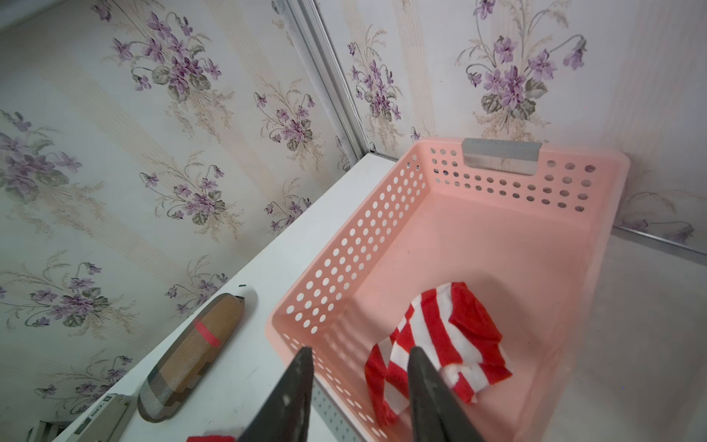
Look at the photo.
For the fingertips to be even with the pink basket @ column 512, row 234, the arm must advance 18.9 centimeters.
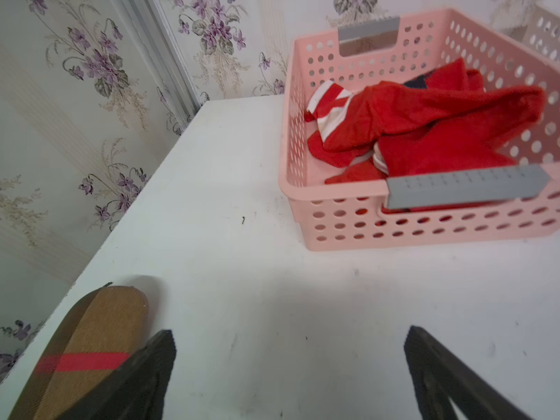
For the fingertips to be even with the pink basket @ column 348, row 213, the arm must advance 7.9 centimeters.
